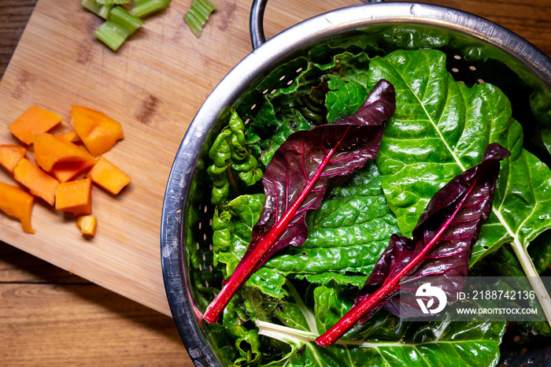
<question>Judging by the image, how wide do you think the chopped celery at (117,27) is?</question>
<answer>About 2 cm.</answer>
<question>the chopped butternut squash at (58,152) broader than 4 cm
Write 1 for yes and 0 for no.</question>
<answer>0</answer>
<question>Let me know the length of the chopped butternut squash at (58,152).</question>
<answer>About 4 cm.</answer>
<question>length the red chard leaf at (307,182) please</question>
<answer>About 17 cm.</answer>
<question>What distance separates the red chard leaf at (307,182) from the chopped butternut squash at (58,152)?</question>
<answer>About 19 cm.</answer>
